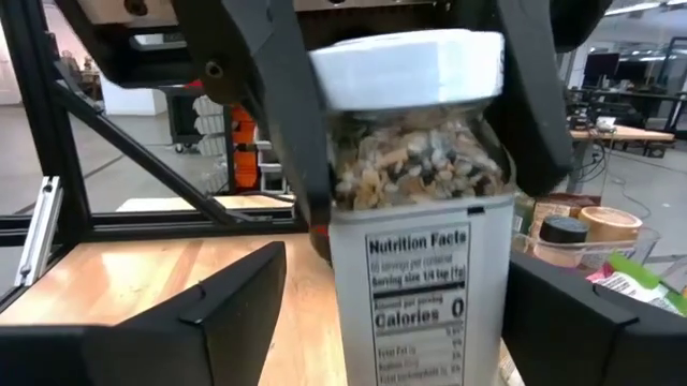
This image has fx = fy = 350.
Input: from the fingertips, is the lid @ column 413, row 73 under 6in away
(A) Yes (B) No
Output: (A)
